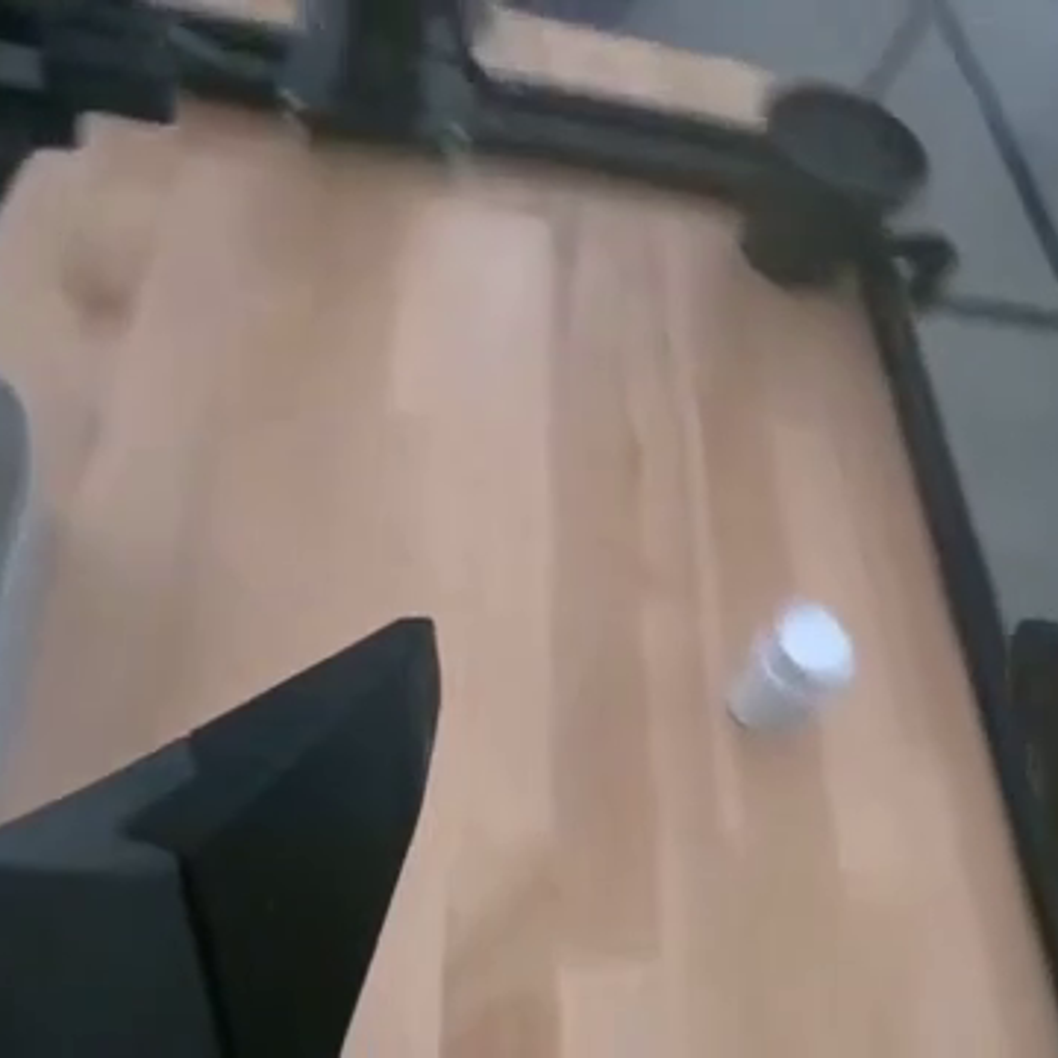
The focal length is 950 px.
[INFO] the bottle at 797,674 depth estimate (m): 0.441
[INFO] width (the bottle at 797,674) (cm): 4.3
